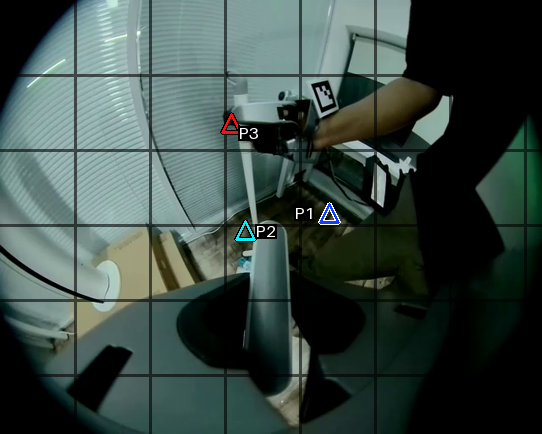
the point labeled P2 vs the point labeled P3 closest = point labeled P3
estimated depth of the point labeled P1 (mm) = 1268
